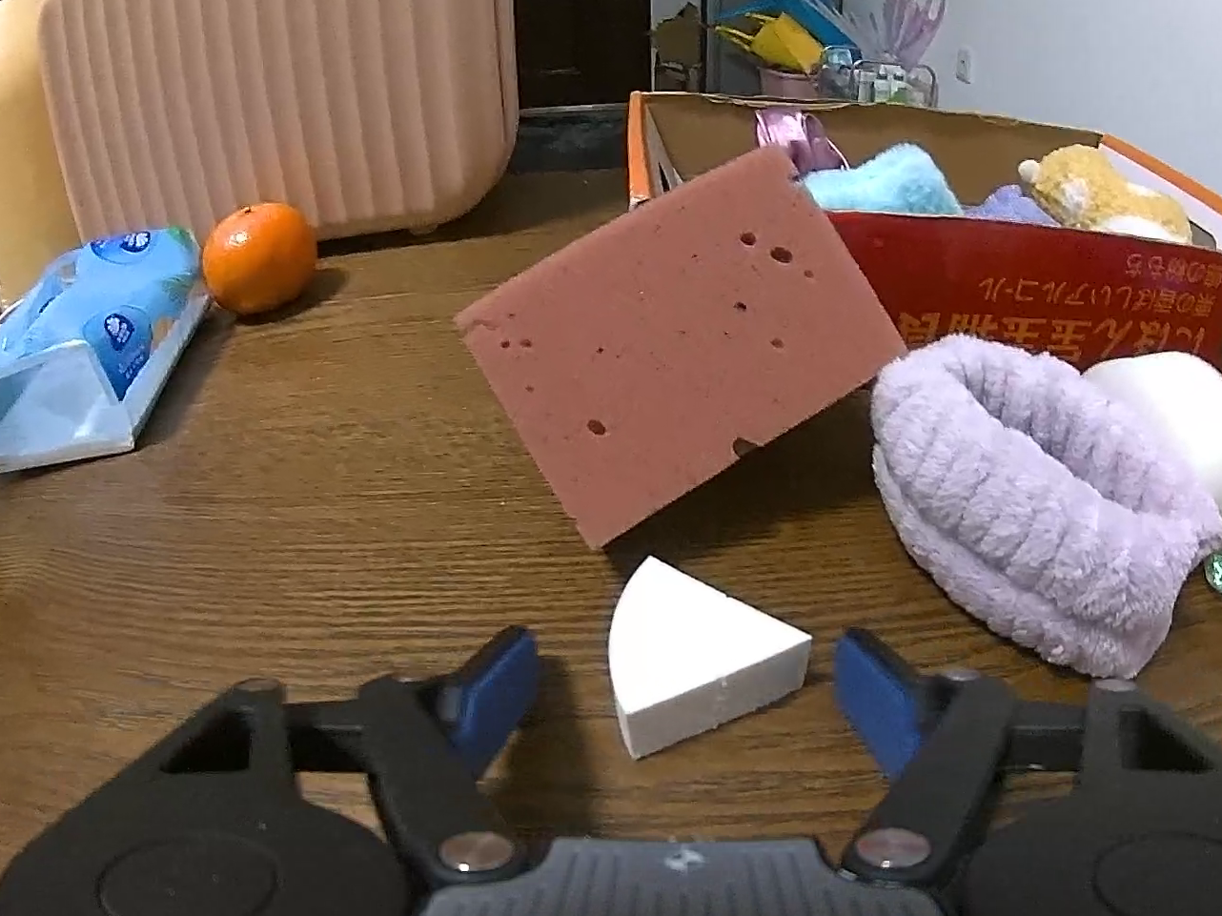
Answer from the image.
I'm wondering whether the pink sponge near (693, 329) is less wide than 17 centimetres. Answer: yes
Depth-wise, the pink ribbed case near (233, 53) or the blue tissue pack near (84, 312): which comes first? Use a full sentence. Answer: Between the pink ribbed case near (233, 53) and the blue tissue pack near (84, 312), the lens is nearest to the blue tissue pack.
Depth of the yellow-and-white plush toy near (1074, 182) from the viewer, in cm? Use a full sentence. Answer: The estimated depth of the yellow-and-white plush toy near (1074, 182) from the camera is 33.5 centimetres.
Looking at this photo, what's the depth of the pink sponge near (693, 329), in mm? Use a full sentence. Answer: Along the camera's viewing axis, the pink sponge near (693, 329) is 179 millimetres out.
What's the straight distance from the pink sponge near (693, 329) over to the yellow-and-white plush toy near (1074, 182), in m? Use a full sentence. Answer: Measured point to point, the pink sponge near (693, 329) and the yellow-and-white plush toy near (1074, 182) are 0.294 metres apart.
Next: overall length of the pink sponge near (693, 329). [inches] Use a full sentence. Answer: Along its longest axis, the pink sponge near (693, 329) measures 3.9 inches.
